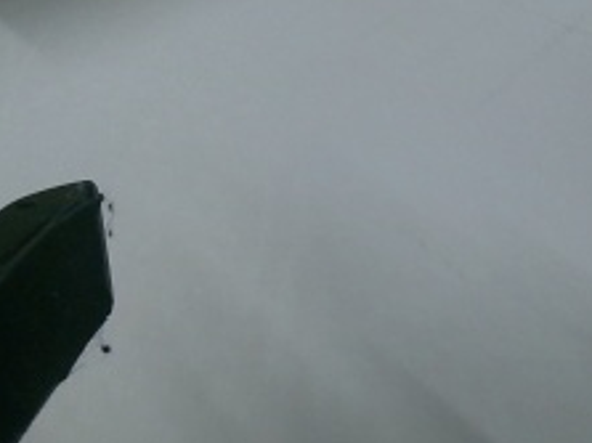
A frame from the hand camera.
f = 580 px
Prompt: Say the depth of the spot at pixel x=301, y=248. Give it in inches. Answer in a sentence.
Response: The distance between the camera and the spot at pixel x=301, y=248 comes out to 6.4 in.

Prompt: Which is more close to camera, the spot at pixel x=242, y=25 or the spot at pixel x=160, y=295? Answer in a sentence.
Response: Comparing the spot at pixel x=242, y=25 and the spot at pixel x=160, y=295, the smaller distance from the camera belongs to the spot at pixel x=160, y=295.

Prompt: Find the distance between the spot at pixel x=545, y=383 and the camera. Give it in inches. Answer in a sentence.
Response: The distance between the lens and the spot at pixel x=545, y=383 is 5.2 in.

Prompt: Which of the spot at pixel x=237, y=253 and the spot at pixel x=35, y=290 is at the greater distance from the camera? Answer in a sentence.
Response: Of the two, the spot at pixel x=237, y=253 and the spot at pixel x=35, y=290, the farther is the spot at pixel x=237, y=253.

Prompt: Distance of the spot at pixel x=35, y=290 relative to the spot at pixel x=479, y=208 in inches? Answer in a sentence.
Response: The segment joining the spot at pixel x=479, y=208 and the spot at pixel x=35, y=290 has a length of 5.1 in.

